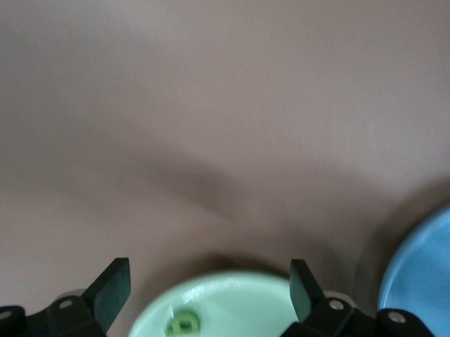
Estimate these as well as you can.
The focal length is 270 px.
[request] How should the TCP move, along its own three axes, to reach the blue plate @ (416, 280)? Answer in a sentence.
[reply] It's 173 millimetres right, 37 millimetres down and 65 millimetres forward in the gripper's frame.
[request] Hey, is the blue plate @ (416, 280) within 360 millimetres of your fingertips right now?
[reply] yes
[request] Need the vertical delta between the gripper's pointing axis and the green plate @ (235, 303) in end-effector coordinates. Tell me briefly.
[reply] Just 63 millimetres down.
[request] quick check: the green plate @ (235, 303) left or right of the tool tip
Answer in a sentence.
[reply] That's right.
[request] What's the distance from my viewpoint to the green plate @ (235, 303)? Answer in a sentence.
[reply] It's about 243 millimetres away.
